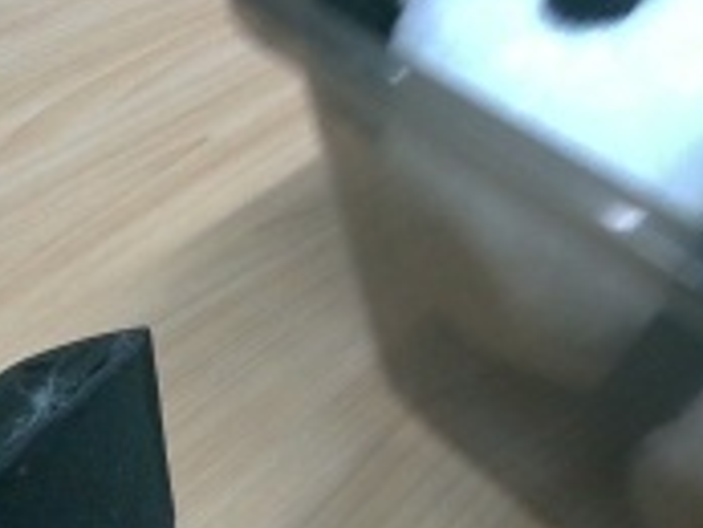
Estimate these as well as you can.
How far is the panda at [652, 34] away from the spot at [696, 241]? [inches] 2.4 in or so.
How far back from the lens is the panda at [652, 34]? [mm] About 163 mm.
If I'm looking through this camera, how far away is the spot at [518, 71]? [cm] Approximately 17.2 cm.
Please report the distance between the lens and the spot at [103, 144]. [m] Roughly 0.370 m.
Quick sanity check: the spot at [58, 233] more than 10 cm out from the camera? Yep
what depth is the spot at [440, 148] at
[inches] Looks like 5.8 in.
